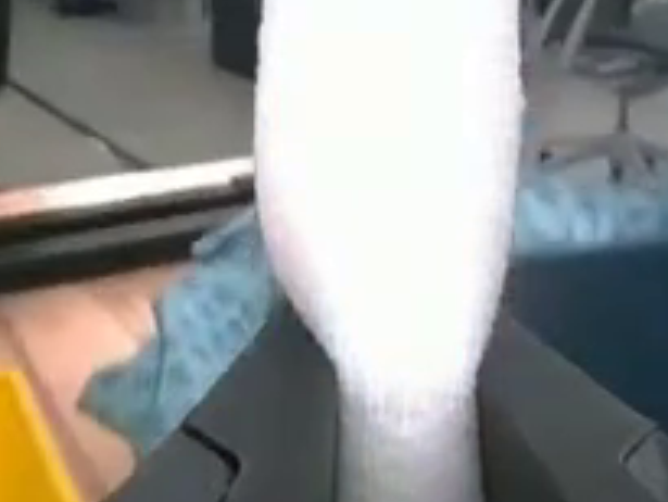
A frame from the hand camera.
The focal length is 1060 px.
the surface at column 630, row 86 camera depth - 3440 mm
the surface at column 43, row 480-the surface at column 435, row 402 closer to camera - the surface at column 435, row 402
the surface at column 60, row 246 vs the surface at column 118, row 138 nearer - the surface at column 60, row 246
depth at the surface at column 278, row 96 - 99 mm
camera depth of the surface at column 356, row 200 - 94 mm
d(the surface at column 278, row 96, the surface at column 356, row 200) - 13 mm
